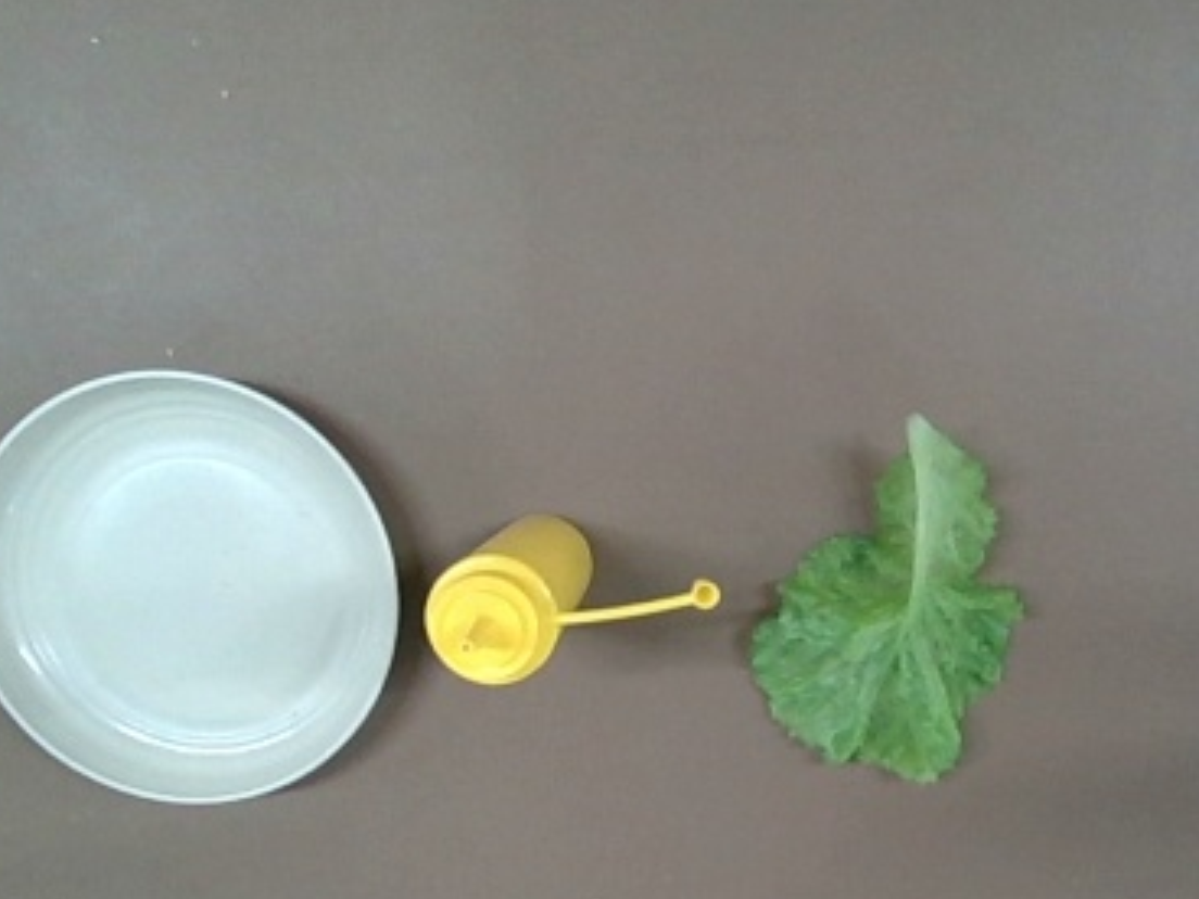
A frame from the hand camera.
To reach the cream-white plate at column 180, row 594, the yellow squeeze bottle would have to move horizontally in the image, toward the left.
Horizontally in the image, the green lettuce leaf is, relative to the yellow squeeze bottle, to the right.
